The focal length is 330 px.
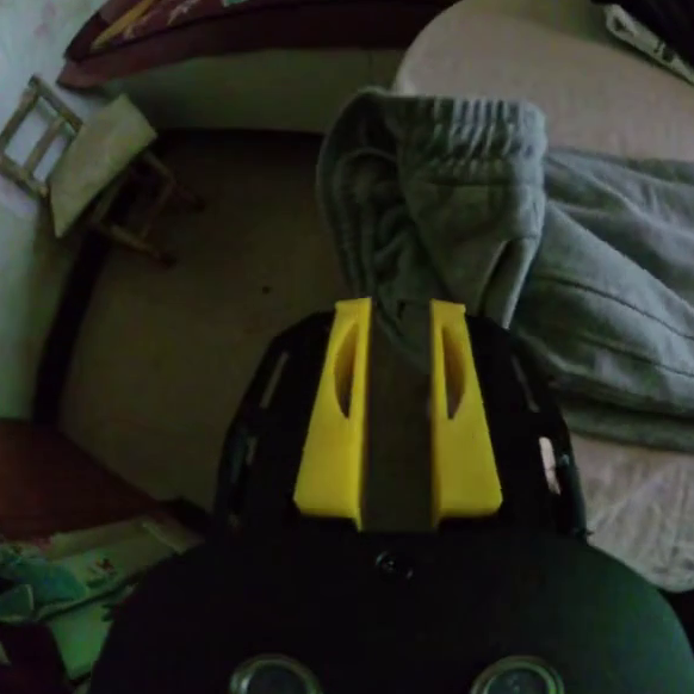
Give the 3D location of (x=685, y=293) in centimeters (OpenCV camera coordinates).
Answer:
(27.4, -3.6, 18.0)

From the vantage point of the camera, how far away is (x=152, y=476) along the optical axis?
3.722ft

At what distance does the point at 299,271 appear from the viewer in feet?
3.602

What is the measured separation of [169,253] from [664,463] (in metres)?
1.514

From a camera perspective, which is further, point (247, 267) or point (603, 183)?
point (247, 267)

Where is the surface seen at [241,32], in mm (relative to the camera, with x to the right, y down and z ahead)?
(-311, -776, 601)

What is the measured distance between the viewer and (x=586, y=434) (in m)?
0.191

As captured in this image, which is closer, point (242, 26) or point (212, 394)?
point (242, 26)

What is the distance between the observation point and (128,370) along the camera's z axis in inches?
47.87

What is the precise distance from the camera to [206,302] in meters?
1.169

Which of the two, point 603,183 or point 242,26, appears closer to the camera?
point 603,183

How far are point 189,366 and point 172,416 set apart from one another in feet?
0.637

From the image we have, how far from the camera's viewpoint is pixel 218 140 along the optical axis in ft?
4.214

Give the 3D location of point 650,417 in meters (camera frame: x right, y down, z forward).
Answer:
(0.215, 0.059, 0.176)

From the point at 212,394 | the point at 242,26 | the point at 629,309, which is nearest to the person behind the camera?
the point at 629,309

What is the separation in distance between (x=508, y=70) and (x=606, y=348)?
329 millimetres

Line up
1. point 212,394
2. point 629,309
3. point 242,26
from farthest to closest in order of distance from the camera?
1. point 212,394
2. point 242,26
3. point 629,309

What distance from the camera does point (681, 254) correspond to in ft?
0.591

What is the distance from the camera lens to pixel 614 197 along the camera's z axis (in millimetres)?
198

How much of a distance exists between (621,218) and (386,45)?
2.268ft

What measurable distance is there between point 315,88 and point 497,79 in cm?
70.8

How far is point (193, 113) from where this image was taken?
102.9cm

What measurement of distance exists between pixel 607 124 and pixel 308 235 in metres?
0.981
